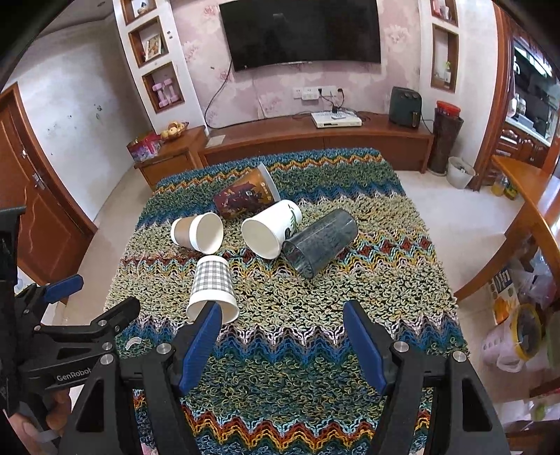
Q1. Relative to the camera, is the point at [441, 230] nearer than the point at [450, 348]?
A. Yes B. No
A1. B.

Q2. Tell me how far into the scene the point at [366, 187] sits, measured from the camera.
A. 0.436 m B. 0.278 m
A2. A.

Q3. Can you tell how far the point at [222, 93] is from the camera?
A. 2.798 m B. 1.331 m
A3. B.

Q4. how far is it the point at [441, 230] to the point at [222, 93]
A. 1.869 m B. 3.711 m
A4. A.

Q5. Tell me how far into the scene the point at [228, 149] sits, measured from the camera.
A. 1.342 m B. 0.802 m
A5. A.

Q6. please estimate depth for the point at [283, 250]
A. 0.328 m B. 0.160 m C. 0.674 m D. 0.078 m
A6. A.

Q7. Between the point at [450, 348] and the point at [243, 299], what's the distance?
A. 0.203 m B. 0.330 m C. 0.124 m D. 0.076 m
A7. B.

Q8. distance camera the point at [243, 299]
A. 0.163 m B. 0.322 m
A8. B.

